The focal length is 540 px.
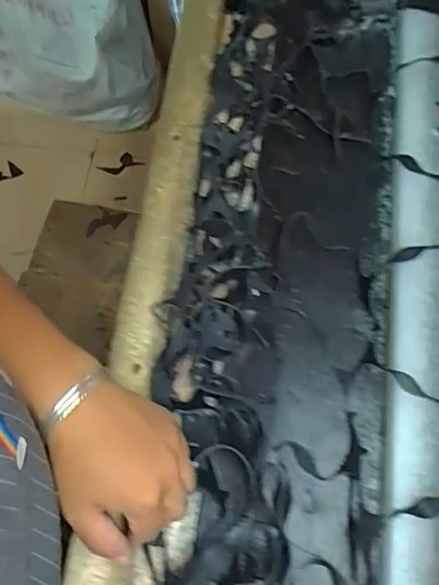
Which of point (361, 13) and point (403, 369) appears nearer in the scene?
point (403, 369)

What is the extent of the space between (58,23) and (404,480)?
137.2 cm

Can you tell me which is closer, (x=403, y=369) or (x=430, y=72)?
(x=403, y=369)

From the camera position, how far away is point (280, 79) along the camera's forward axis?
22.08 inches

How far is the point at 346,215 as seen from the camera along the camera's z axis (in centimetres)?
53.6

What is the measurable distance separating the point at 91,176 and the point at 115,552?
1452 mm

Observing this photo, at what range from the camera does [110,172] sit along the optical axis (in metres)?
1.654

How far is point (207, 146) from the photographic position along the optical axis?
527 mm

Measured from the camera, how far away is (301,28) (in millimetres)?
591

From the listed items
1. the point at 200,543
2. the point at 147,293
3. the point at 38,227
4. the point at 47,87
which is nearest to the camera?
the point at 200,543

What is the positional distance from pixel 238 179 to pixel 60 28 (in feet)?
3.604

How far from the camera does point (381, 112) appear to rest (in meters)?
0.596

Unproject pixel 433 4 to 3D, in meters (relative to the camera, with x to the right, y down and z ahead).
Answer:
(0.227, -0.305, 0.596)

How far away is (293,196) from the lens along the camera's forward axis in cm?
54.3

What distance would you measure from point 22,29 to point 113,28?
218 mm

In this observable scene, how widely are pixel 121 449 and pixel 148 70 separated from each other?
1412mm

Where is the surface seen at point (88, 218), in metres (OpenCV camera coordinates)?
(-0.355, -0.199, 1.496)

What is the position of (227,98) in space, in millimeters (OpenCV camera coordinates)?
(8, -201, 581)

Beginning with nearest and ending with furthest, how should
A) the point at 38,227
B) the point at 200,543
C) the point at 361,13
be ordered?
the point at 200,543 → the point at 361,13 → the point at 38,227

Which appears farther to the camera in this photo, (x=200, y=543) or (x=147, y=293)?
(x=147, y=293)

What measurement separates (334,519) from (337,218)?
0.276 meters

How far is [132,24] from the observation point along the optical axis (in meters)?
1.539

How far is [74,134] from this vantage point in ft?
5.334
